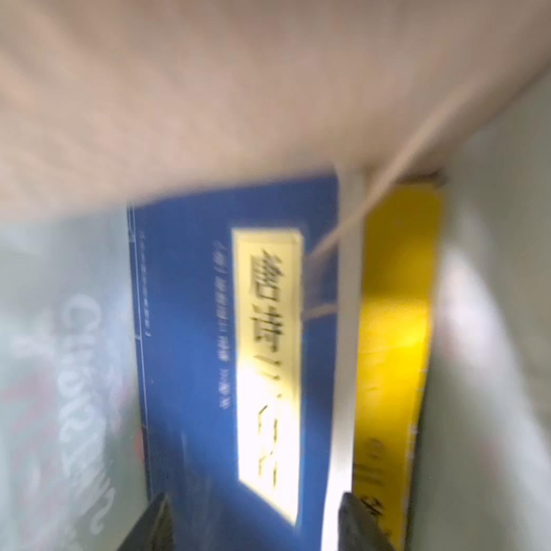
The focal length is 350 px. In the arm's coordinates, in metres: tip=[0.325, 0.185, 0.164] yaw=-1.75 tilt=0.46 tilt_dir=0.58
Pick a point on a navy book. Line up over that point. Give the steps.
Navy book: at (193, 355)
Spot straight below the gripper: (286, 445)
Error right in the picture ≈ -0.046 m
Error up in the picture ≈ 0.023 m
Picture right, in the arm's axes = (cos(yaw), sin(yaw)) = (cos(-1.75), sin(-1.75)) = (-0.178, -0.984)
Picture up, in the arm's axes = (-sin(yaw), cos(yaw)) = (0.984, -0.178)
Move = error right × picture right + error up × picture up = -0.046 × (-0.178, -0.984) + 0.023 × (0.984, -0.178) = (0.031, 0.041) m
New position = tip + move = (0.325, 0.185) + (0.031, 0.041) = (0.356, 0.226) m
Length of the move = √(0.031² + 0.041²) = 0.051 m
Lined up before the move (within 0.02 m)? 0.051 ≥ 0.02, so no
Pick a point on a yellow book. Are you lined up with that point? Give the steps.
Yellow book: at (394, 327)
Spot straight below the gripper: (286, 445)
Error right in the picture ≈ 0.036 m
Error up in the picture ≈ 0.036 m
Picture right, in the arm's axes = (cos(yaw), sin(yaw)) = (cos(-1.75), sin(-1.75)) = (-0.178, -0.984)
Picture up, in the arm's axes = (-sin(yaw), cos(yaw)) = (0.984, -0.178)
Move = error right × picture right + error up × picture up = 0.036 × (-0.178, -0.984) + 0.036 × (0.984, -0.178) = (0.029, -0.042) m
New position = tip + move = (0.325, 0.185) + (0.029, -0.042) = (0.354, 0.143) m
Length of the move = √(0.029² + (-0.042)²) = 0.051 m
Lined up (within 0.02 m)? 0.051 ≥ 0.02, so no
